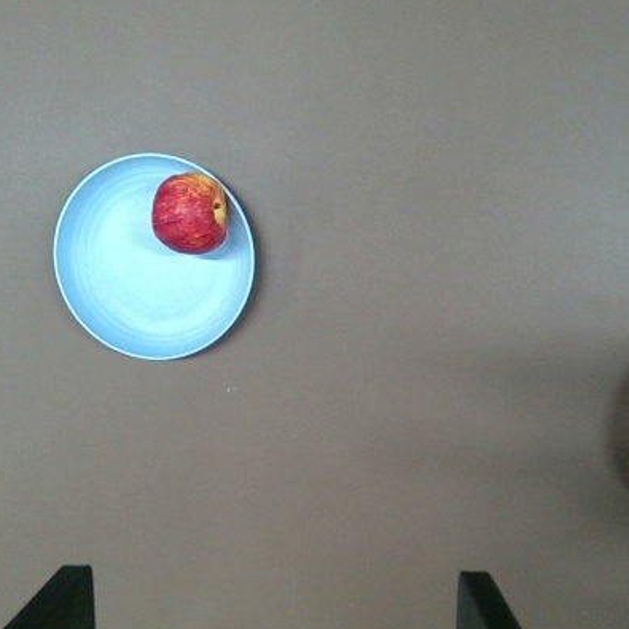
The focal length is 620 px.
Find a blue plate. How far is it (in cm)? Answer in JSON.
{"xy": [148, 301], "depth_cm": 63.2}
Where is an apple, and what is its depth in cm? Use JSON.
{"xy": [188, 207], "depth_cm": 54.4}
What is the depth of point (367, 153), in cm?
60.5
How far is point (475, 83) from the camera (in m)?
0.591
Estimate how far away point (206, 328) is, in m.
0.627
